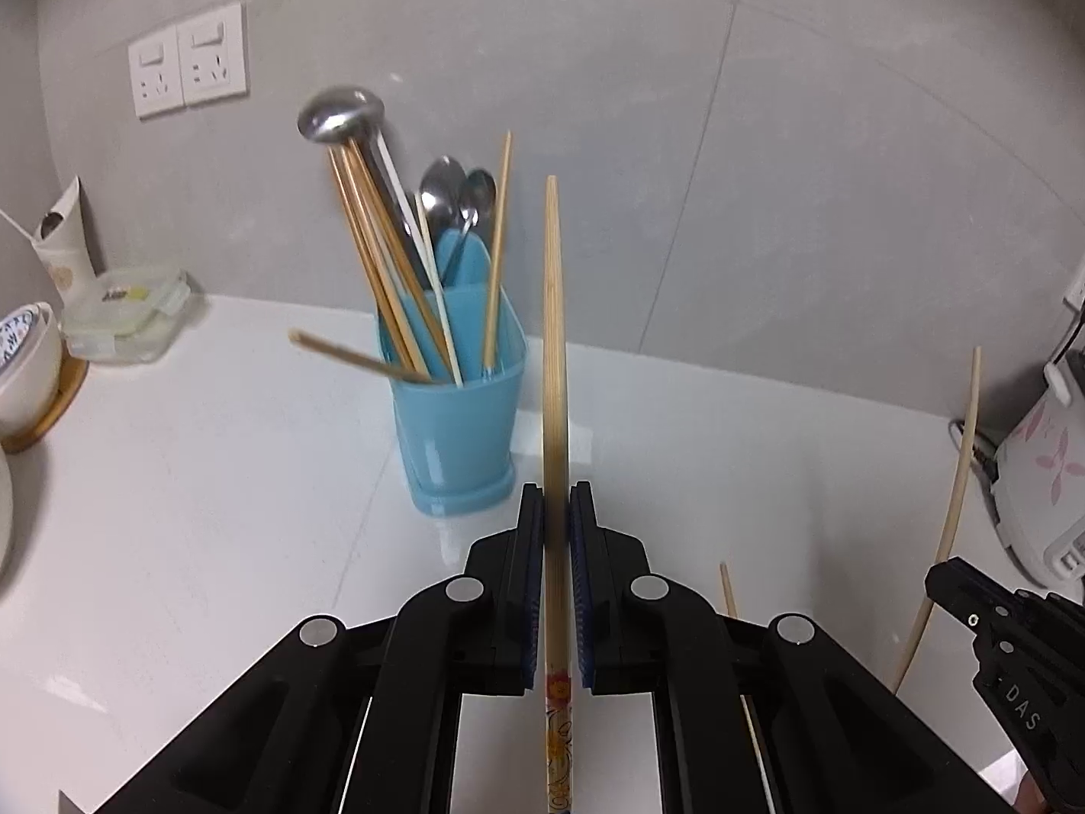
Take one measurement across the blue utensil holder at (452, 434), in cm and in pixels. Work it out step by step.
Real size: about 20.5 cm
Edge pixels: (445, 516), (471, 236)
Size in the image = sqrt((471 - 445)^2 + (516 - 236)^2) = 281 px
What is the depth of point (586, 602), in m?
0.079
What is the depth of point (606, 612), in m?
0.075
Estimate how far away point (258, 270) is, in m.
0.425
